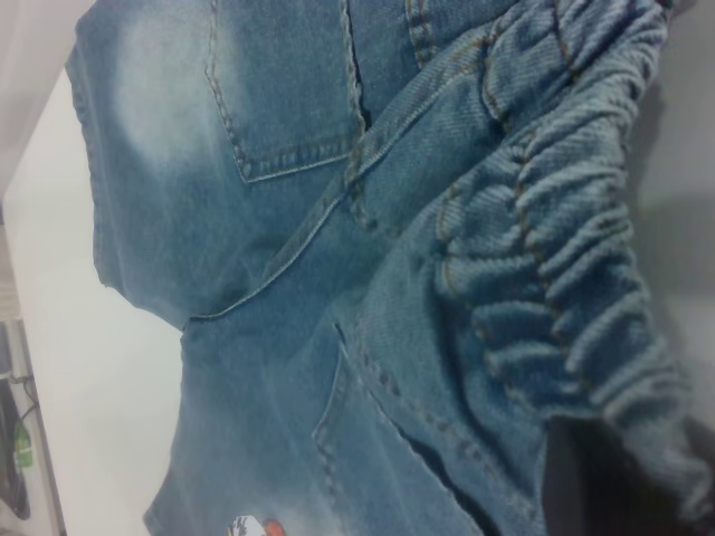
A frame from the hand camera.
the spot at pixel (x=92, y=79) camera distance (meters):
0.45
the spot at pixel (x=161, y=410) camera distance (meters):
0.52
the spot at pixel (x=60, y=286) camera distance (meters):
0.71
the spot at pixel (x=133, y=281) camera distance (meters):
0.46
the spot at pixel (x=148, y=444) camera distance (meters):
0.56
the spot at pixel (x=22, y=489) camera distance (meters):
1.76
